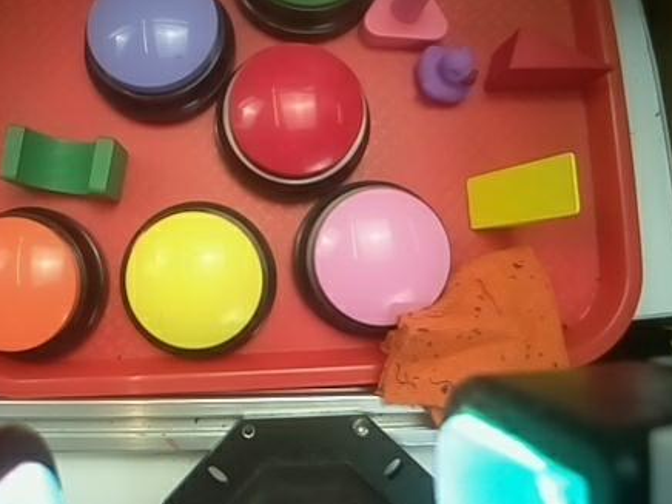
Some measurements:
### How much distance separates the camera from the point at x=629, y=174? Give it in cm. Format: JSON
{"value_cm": 31.5}

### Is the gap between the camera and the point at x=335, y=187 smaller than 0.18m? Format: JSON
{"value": false}

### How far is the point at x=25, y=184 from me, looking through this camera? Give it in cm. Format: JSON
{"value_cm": 26.5}

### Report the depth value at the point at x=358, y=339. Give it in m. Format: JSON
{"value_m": 0.301}

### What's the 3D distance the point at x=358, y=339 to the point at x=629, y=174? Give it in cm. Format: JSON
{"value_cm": 18.6}

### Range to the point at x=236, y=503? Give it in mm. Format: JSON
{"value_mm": 248}

